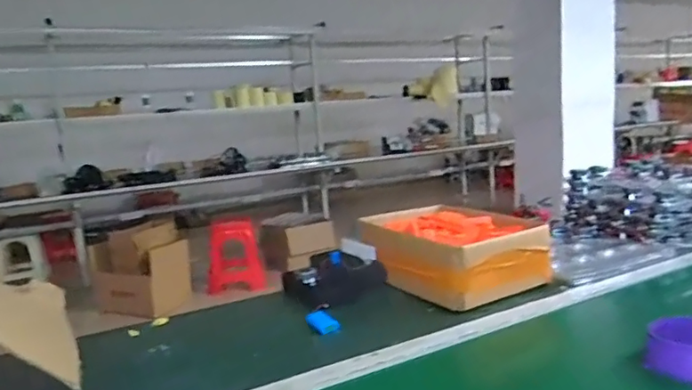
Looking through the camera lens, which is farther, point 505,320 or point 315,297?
point 315,297

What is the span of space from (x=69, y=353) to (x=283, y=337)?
37.1cm

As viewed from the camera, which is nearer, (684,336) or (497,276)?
(684,336)

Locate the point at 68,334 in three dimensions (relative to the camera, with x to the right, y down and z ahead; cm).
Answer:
(-42.8, 21.5, 84.4)

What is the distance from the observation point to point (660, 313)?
145.3cm

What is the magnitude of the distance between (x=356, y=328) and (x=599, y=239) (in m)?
0.707

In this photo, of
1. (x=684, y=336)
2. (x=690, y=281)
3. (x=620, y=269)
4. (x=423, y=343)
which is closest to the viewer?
(x=684, y=336)

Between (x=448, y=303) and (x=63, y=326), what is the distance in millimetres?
667

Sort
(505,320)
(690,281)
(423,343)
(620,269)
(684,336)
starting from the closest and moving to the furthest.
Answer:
(684,336), (423,343), (505,320), (620,269), (690,281)

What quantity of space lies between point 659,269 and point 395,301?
0.598 metres

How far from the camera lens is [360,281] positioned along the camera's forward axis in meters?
1.192

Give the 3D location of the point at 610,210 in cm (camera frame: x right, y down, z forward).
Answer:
(70.8, 4.2, 146.3)

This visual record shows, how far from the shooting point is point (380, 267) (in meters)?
1.200

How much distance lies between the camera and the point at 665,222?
1.393 meters

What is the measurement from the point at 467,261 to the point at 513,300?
15.5 centimetres

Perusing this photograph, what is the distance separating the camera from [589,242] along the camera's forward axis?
1.360 meters

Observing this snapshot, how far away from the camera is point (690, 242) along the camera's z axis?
4.652 feet

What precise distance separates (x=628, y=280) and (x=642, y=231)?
324 mm

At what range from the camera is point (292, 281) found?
1207mm

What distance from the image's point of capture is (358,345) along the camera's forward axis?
0.997m

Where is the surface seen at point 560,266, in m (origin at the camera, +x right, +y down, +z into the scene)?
(0.475, 0.158, 1.210)

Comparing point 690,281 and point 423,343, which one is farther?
point 690,281

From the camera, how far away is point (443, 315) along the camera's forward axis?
1029 mm
